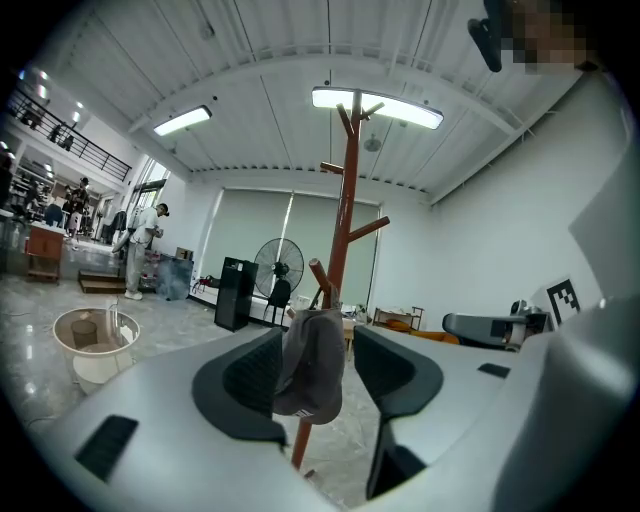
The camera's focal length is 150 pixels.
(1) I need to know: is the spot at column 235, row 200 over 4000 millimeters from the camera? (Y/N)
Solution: N
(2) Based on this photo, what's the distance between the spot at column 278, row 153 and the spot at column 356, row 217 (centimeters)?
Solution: about 179 centimeters
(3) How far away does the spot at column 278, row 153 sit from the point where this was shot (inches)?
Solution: about 87 inches
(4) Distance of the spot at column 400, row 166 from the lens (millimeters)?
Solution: about 2006 millimeters
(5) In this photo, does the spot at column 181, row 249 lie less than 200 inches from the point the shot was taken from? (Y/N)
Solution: Y
